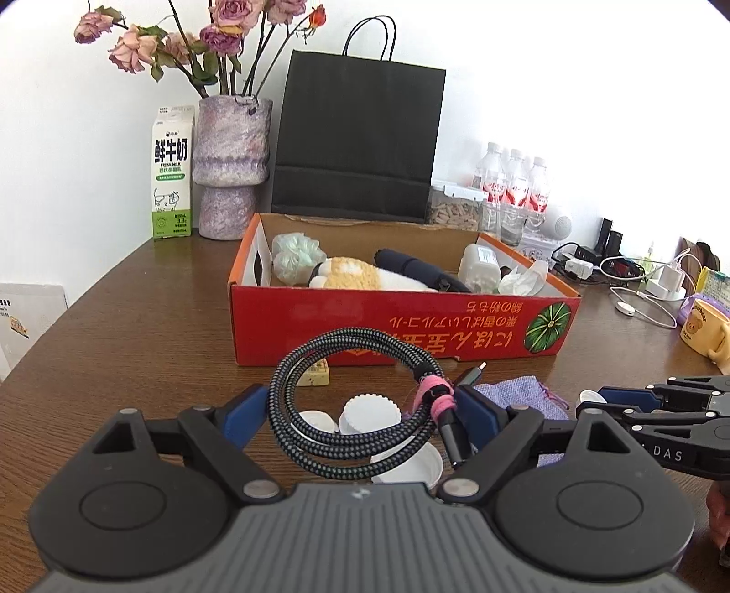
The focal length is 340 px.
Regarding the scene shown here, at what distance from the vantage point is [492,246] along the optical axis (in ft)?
1.501

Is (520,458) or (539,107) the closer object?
(520,458)

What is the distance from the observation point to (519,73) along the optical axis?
551 mm

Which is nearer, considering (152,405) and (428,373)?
(428,373)

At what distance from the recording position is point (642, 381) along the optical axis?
29.4 cm

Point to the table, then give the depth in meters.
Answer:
(137, 328), 0.277 meters

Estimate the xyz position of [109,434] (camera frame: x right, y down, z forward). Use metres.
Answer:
(-0.068, 0.035, 0.069)

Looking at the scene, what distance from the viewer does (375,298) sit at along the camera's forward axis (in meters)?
0.243

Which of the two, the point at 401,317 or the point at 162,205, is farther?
the point at 162,205

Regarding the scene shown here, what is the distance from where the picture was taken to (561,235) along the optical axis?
0.661m

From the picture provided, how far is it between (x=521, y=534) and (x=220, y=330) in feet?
0.981

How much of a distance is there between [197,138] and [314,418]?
1.600 feet

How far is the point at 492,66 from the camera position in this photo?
0.542m

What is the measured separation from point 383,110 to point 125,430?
21.14 inches

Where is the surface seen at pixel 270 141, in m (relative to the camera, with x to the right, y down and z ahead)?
(-0.158, -0.283, 0.525)

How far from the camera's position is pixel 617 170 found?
0.675 m

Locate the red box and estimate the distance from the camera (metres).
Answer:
(393, 319), 0.256 metres

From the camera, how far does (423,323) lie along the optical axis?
26.4 centimetres

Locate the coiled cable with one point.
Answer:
[351, 402]

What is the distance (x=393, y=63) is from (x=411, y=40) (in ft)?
0.472
